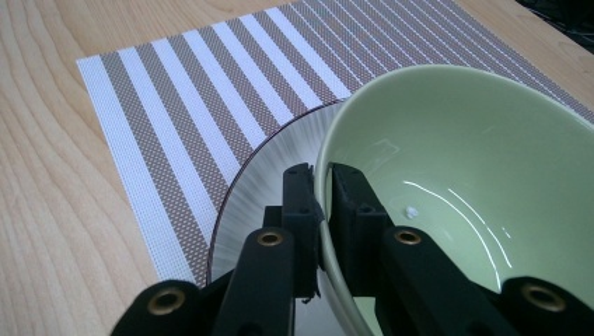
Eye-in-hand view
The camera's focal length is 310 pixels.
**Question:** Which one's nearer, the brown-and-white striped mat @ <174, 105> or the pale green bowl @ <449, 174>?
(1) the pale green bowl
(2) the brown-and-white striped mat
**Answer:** (1)

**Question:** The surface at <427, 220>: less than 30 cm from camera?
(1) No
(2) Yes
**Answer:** (2)

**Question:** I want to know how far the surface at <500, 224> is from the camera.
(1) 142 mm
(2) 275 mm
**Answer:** (1)

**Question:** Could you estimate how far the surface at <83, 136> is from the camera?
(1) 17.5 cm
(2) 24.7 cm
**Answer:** (1)

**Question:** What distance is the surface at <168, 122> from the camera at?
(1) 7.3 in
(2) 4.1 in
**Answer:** (1)

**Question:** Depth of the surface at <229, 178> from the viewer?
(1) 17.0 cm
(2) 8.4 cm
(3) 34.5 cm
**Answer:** (1)

